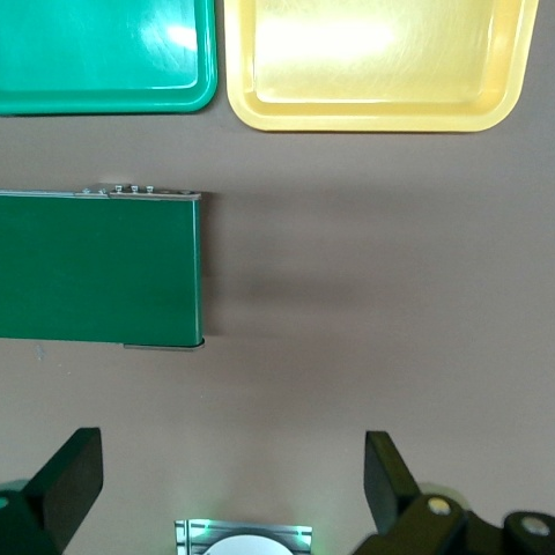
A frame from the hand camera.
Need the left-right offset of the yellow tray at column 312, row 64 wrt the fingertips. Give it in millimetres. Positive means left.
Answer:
-56
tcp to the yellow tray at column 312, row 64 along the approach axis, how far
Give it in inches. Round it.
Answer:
11
